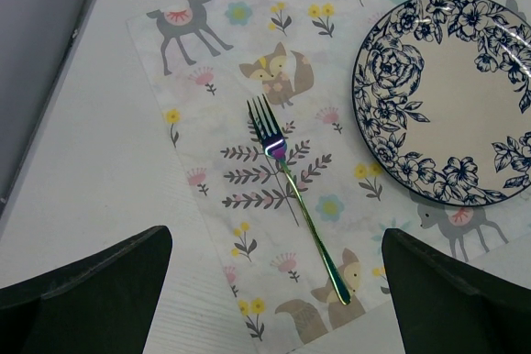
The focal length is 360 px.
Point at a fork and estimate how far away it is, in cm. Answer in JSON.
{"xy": [268, 130], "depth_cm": 34.3}
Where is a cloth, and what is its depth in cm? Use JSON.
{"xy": [280, 36], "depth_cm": 35.6}
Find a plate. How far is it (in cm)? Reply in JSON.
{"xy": [459, 92], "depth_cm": 36.0}
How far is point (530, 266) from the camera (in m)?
0.352
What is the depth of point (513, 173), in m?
0.348
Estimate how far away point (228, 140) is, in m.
0.340
